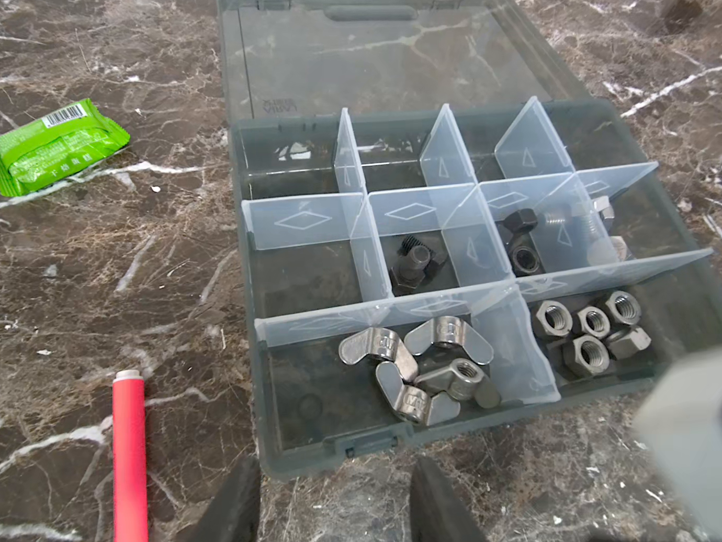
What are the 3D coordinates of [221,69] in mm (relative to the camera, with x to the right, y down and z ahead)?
(-124, -165, 304)

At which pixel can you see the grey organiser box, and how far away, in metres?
[371,447], 0.171 metres

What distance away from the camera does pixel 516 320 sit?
20.7cm

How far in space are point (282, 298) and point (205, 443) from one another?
0.093 metres

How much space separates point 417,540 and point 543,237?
0.242 meters

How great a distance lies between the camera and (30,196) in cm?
23.1

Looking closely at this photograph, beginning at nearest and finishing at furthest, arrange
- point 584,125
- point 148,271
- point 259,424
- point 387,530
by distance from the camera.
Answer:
point 259,424
point 387,530
point 148,271
point 584,125

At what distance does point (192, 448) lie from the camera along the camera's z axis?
0.638 feet

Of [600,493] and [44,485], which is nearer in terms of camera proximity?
[44,485]

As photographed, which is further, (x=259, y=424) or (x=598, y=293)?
(x=598, y=293)

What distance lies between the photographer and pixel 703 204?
34.6 cm

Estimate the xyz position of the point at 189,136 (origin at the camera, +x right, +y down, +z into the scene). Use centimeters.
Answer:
(-13.6, -9.9, 27.2)

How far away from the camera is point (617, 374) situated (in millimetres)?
252

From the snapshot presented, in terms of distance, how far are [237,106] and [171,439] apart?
23.9 cm

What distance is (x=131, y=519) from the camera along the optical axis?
16.8 cm

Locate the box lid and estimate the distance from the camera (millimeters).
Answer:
(379, 46), 349 millimeters

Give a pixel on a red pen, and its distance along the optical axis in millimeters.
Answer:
(130, 482), 172 millimeters

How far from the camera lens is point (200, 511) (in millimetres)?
184

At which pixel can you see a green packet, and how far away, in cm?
(54, 147), 22.6 cm

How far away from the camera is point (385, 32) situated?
0.360 metres

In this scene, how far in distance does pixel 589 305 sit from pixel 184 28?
0.407 m
